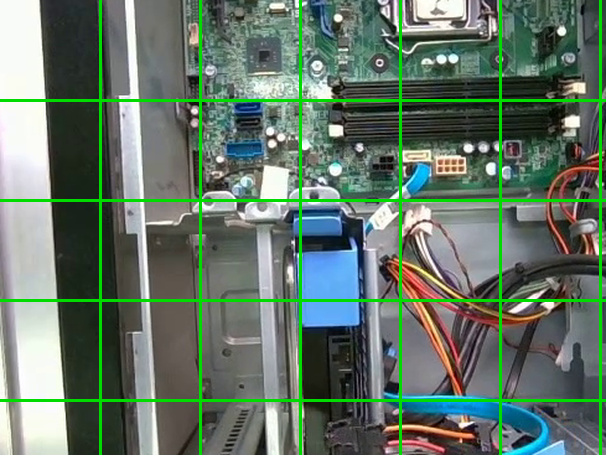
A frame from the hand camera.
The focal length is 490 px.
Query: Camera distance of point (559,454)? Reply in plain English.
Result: From where the picture was taken, point (559,454) is about 136 mm away.
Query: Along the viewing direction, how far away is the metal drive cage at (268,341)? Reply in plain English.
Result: Seen from the camera, the metal drive cage at (268,341) lies at a depth of 176 mm.
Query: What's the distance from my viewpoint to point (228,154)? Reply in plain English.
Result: From where the picture was taken, point (228,154) is about 315 mm away.
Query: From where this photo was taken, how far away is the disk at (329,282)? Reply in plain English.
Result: From where the picture was taken, the disk at (329,282) is about 173 mm away.
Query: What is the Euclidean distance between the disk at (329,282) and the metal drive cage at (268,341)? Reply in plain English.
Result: The straight-line distance between the disk at (329,282) and the metal drive cage at (268,341) is 31 mm.
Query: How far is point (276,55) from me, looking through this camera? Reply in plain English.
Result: The range from the camera to point (276,55) is 321 mm.
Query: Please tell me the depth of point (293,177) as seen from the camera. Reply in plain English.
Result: The distance from the camera to point (293,177) comes out to 318 mm.
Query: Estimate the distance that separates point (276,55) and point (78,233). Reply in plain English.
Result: Point (276,55) and point (78,233) sit about 204 mm from each other.
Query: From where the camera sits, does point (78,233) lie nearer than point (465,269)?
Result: Yes
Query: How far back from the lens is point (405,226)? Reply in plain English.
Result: Relative to the camera, point (405,226) sits at a depth of 315 mm.
